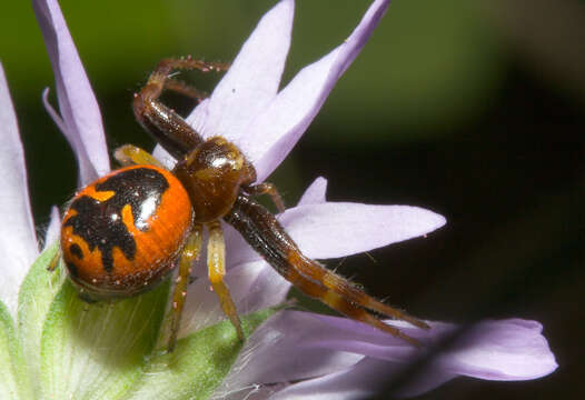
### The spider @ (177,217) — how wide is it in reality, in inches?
Roughly 0.3 in.

